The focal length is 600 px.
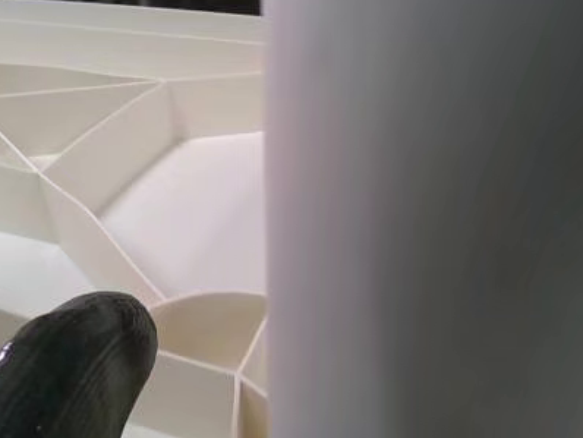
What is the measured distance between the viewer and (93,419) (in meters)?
0.070

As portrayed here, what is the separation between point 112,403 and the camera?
0.251ft

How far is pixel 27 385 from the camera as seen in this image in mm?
64

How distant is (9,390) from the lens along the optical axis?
63mm

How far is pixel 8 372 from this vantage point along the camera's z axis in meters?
0.065

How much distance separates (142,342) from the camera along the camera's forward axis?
0.295ft
